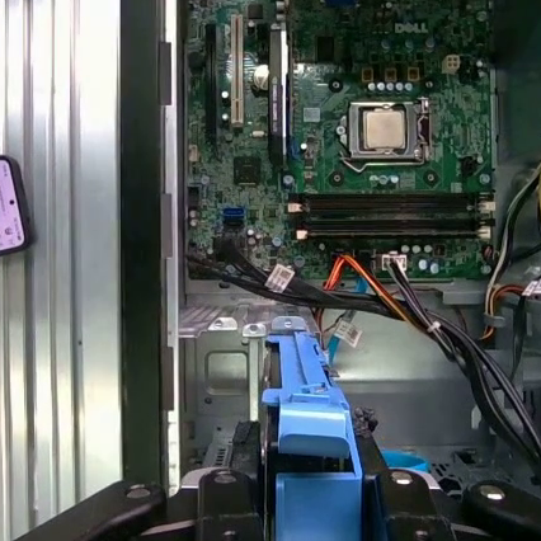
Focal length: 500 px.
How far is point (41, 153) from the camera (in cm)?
41.8
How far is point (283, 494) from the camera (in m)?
0.114
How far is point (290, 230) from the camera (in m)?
0.398
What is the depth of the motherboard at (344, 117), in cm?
40.1
